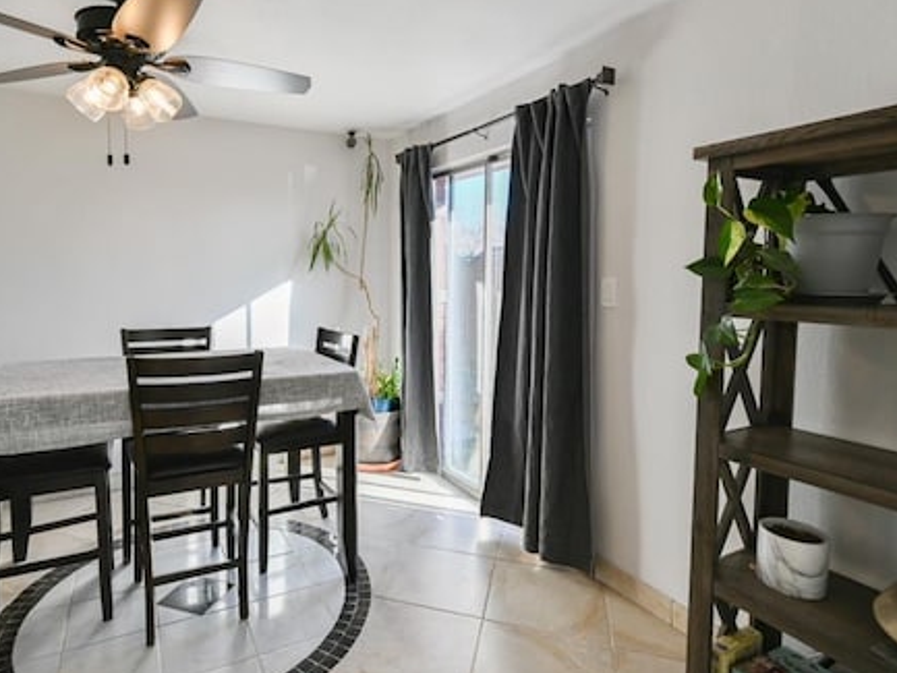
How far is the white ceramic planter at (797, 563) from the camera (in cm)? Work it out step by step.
Edge pixels: (794, 519), (794, 598)
Actual size ≈ 20.2 cm
Size in pixels = 598 − 519 = 79 px
Focal length ≈ 560 px
Distance from the camera = focal length × actual size ÷ size in pixels = 560 × 20.2 ÷ 79 = 143.2 cm
